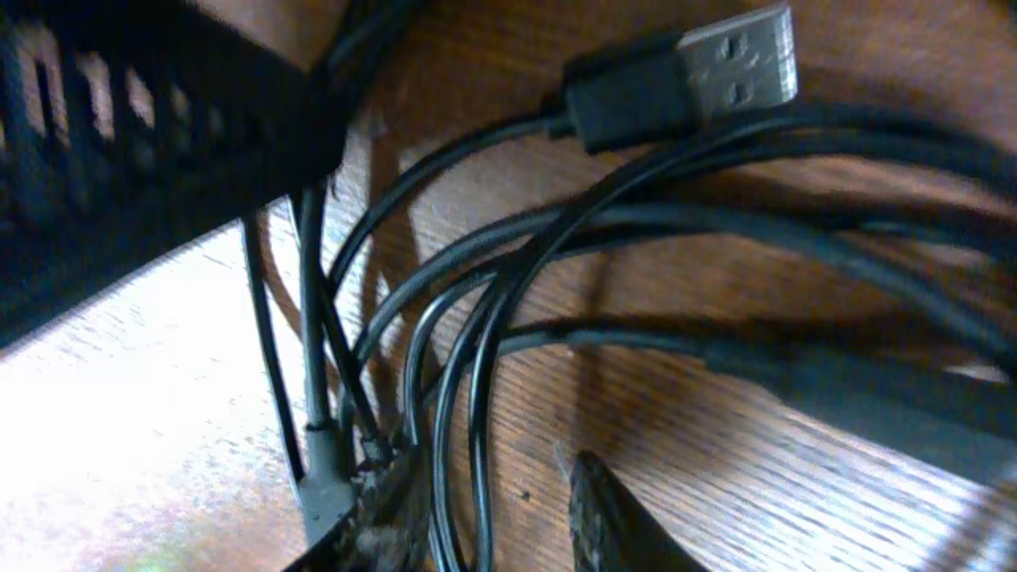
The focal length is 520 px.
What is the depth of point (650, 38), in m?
0.076
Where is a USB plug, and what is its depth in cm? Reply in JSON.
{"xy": [647, 88], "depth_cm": 7.5}
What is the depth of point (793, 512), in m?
0.087
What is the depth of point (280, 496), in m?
0.136
